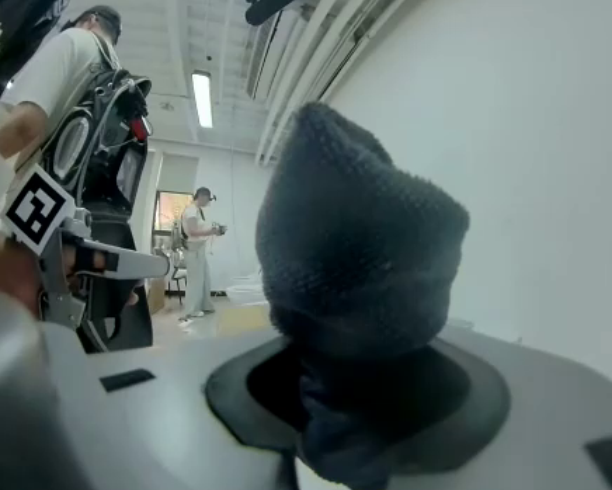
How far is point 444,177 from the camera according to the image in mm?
701

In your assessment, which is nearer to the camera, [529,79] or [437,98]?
[529,79]

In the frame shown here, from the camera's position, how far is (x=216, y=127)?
10.574 feet

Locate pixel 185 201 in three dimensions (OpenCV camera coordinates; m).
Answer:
(-2.238, -0.735, 3.806)

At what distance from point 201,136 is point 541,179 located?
427.6 centimetres

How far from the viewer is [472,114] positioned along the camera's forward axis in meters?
0.540

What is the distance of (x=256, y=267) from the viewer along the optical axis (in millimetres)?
3970

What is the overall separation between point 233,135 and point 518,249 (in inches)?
161.56

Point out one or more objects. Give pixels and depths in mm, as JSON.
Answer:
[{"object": "cloth", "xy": [354, 239], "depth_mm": 60}]

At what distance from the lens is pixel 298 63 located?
4.757 feet

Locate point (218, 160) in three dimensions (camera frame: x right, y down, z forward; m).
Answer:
(-1.674, -1.493, 3.760)

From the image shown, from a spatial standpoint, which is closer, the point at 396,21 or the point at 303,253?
the point at 303,253

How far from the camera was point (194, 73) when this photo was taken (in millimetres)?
1646

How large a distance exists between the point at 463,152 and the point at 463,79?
1.093 ft

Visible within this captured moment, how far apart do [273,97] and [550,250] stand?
2618 mm

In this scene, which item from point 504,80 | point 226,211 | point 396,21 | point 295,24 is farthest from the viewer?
point 226,211

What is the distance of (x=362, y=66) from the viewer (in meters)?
1.269

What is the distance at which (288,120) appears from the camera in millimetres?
2377
